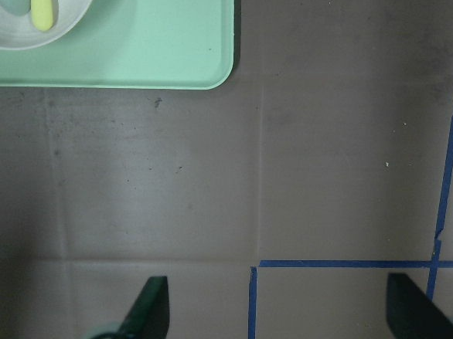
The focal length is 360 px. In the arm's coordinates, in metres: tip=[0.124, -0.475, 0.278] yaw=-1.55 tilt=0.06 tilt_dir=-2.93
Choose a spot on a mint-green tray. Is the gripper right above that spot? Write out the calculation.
Mint-green tray: at (155, 29)
Spot straight below the gripper: (257, 165)
Offset right in the image ~ -0.110 m
Offset up in the image ~ 0.158 m
Image right, in the arm's axes = (cos(yaw), sin(yaw)) = (cos(-1.55), sin(-1.55)) = (0.021, -1.000)
Image up, in the arm's axes = (-sin(yaw), cos(yaw)) = (1.000, 0.021)
Move = offset right * image right + offset up * image up = -0.110 * (0.021, -1.000) + 0.158 * (1.000, 0.021) = (0.156, 0.113) m
New position = tip + move = (0.124, -0.475) + (0.156, 0.113) = (0.280, -0.362) m
Distance to move = sqrt(0.156**2 + 0.113**2) = 0.193 m
Lined up (within 0.02 m)? 0.193 >= 0.02, so no
